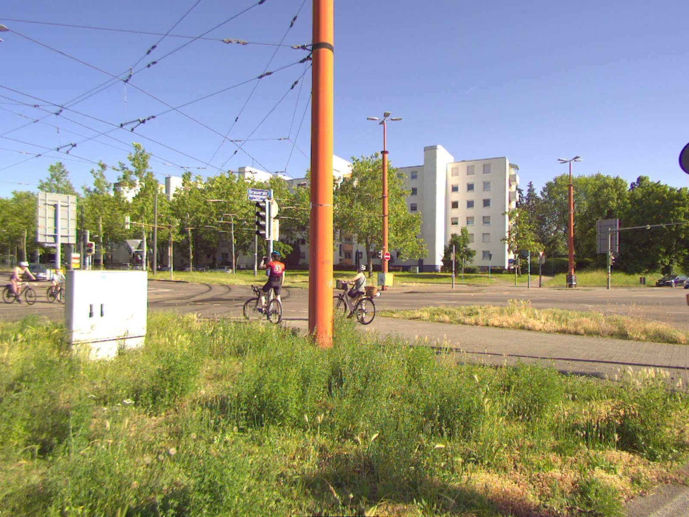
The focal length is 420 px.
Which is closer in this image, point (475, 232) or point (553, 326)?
point (553, 326)

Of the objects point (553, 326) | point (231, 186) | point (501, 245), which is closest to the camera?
point (553, 326)

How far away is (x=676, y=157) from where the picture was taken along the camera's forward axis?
6931 millimetres

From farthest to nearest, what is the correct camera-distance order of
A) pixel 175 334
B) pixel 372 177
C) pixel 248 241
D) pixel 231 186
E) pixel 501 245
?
pixel 248 241
pixel 501 245
pixel 372 177
pixel 231 186
pixel 175 334

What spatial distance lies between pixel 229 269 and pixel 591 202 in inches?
2536

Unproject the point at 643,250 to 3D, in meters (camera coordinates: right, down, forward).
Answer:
(40.88, -1.12, 57.95)

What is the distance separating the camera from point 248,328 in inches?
306

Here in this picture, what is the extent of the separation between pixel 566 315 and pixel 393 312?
4.91m

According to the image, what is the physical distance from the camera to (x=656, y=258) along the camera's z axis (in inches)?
2399

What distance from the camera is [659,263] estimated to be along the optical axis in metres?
60.1

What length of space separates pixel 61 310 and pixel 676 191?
68.7m

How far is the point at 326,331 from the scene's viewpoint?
7.58 metres

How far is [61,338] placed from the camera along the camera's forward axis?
21.0ft

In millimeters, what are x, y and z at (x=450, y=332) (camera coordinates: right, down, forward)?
(2436, 1635, 9752)

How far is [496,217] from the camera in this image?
6989cm

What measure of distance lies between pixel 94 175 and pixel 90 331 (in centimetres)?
5128

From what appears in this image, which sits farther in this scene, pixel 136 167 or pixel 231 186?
pixel 231 186

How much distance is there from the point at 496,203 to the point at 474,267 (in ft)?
38.4

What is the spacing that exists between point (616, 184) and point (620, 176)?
1584mm

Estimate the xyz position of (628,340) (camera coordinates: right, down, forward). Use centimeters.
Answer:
(591, 164, 884)

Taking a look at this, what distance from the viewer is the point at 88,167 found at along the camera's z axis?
5032 centimetres

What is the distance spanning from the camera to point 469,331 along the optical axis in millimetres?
9973

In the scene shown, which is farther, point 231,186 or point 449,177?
point 449,177
